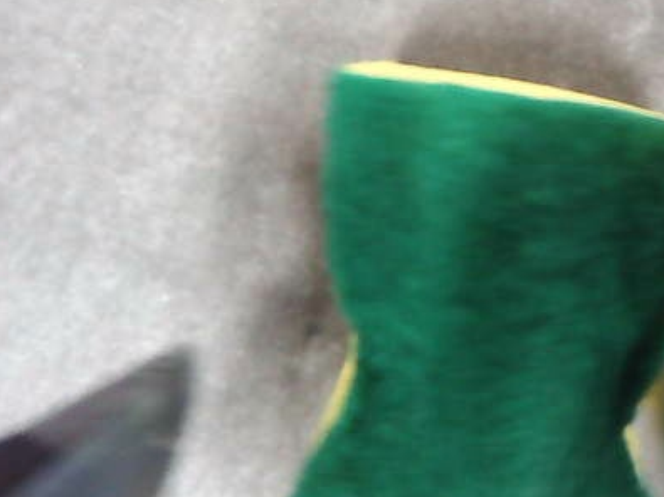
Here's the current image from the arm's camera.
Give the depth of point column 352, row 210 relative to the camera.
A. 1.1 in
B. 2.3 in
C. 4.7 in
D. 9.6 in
C
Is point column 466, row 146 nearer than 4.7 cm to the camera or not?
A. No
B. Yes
A
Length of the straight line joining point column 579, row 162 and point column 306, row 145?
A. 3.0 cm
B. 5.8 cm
B
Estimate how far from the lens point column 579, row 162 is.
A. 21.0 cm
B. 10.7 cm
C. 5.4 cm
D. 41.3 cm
B
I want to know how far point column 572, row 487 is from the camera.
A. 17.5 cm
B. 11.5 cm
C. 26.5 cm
B
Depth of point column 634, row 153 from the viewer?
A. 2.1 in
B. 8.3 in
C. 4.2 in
C
